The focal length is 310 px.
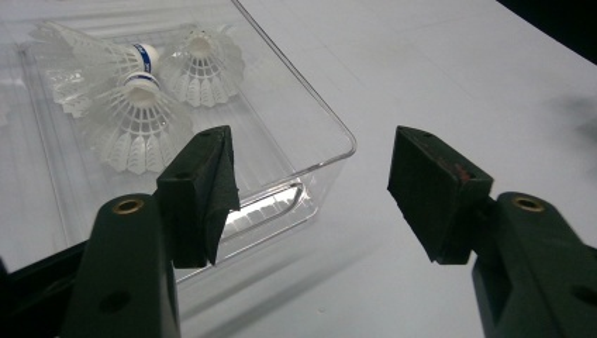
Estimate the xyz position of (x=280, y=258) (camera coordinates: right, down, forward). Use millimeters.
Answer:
(-11, 57, 194)

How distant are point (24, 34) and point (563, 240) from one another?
1.244 ft

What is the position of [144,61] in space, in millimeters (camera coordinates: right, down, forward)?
(-121, -85, 239)

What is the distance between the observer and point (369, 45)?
0.370m

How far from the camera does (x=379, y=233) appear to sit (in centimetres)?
22.0

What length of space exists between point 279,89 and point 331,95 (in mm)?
52

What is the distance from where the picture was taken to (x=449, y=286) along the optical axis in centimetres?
20.7

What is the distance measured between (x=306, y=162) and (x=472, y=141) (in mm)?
180

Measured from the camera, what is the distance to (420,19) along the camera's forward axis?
44.4cm

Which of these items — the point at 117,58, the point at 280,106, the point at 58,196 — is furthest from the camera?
the point at 280,106

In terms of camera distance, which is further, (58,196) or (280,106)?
(280,106)

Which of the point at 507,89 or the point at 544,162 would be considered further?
the point at 507,89

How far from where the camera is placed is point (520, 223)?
6.6 cm

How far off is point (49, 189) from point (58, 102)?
0.256 ft

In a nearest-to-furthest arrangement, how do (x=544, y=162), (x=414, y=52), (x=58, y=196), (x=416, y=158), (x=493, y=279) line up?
(x=493, y=279) < (x=416, y=158) < (x=58, y=196) < (x=544, y=162) < (x=414, y=52)

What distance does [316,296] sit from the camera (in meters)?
0.184

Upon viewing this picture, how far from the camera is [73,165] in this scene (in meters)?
0.203

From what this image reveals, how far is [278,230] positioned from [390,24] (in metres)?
0.346

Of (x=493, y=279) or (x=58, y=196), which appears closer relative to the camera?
(x=493, y=279)

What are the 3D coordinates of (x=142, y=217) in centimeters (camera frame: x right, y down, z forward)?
(-3.5, 1.1, 6.9)

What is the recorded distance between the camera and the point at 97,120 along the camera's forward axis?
196mm

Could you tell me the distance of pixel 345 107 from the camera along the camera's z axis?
0.294 m

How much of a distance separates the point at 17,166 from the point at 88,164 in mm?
39
